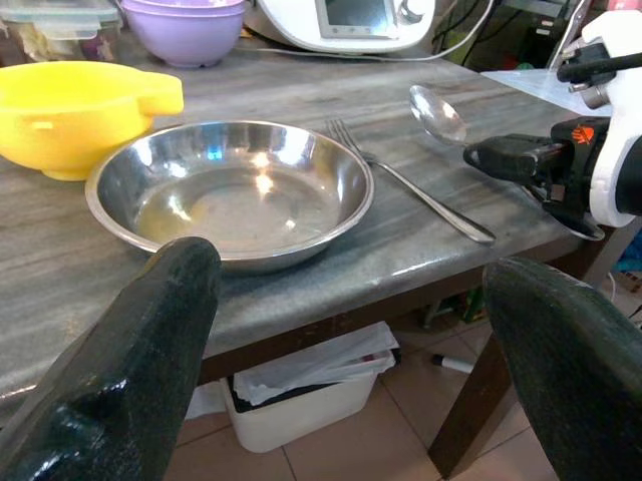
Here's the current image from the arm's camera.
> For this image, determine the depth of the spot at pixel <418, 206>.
The spot at pixel <418, 206> is at a depth of 0.288 m.
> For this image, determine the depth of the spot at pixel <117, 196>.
The spot at pixel <117, 196> is at a depth of 0.228 m.
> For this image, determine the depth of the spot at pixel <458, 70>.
The spot at pixel <458, 70> is at a depth of 0.606 m.
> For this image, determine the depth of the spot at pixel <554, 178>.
The spot at pixel <554, 178> is at a depth of 0.256 m.
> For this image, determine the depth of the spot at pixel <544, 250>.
The spot at pixel <544, 250> is at a depth of 0.300 m.
